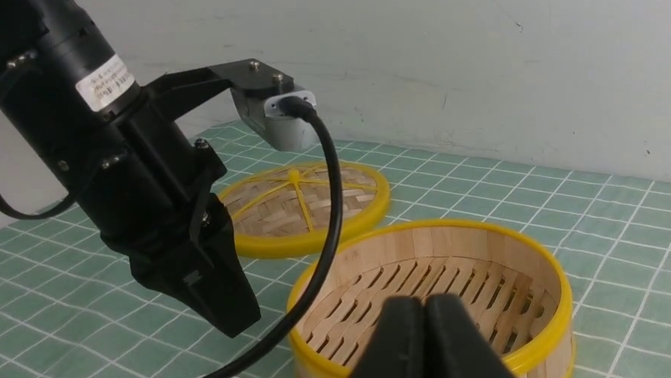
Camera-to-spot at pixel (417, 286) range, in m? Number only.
0.619
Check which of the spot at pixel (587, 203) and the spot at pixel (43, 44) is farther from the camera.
spot at pixel (587, 203)
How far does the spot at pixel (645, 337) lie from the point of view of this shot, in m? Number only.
0.546
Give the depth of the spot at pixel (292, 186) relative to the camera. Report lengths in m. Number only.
0.795
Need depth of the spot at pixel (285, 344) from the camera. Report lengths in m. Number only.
0.613
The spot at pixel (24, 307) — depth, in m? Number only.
0.753
